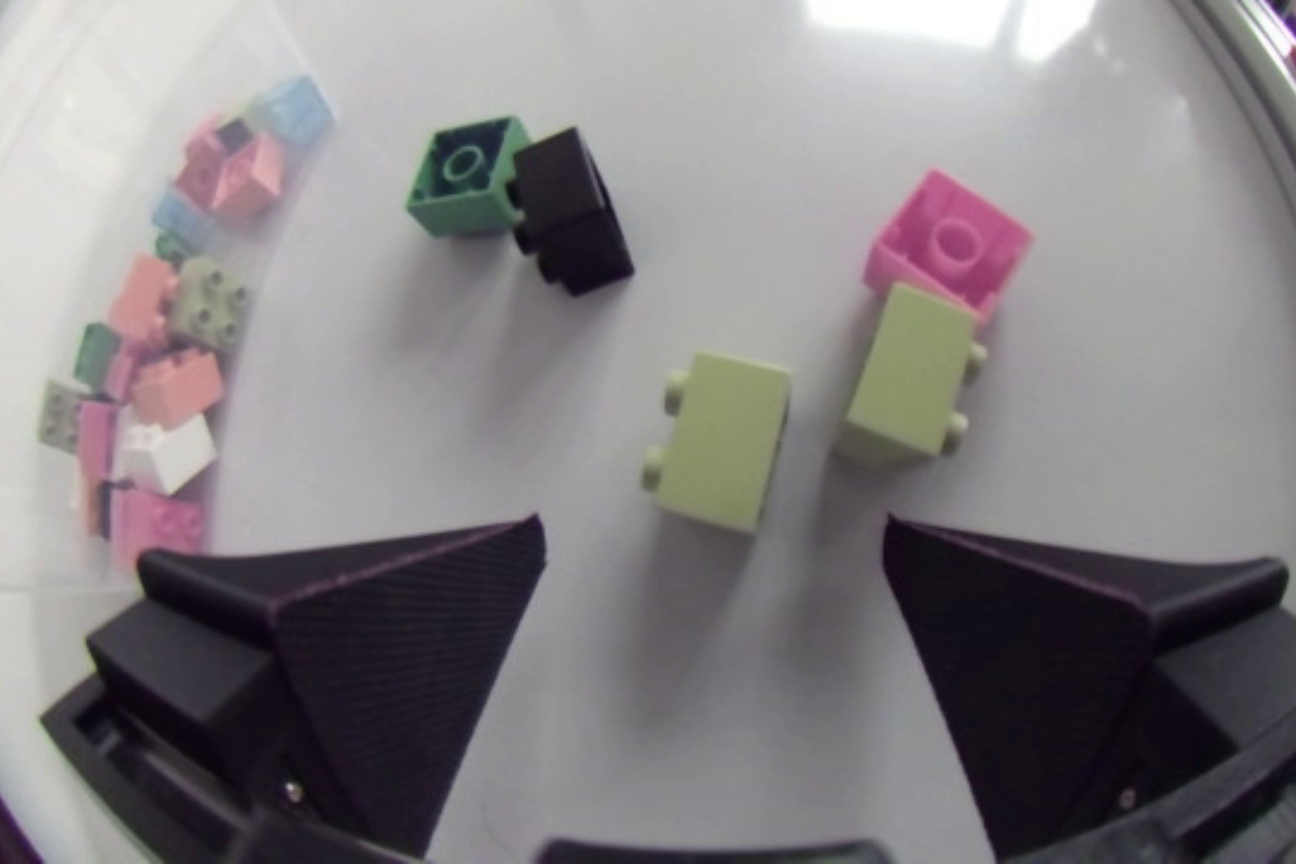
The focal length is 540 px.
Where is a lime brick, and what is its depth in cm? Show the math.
Pixel: (723, 433)
Edges: (695, 518), (736, 357)
Size in the image = √((736 − 695)² + (518 − 357)²) = 166 px
Real size ≈ 3.1 cm
Depth = focal length × real size ÷ size in the image = 540 × 3.1 ÷ 166 = 10.1 cm
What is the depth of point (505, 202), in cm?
14.2
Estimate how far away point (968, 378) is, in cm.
10.4
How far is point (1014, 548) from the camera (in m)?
0.07
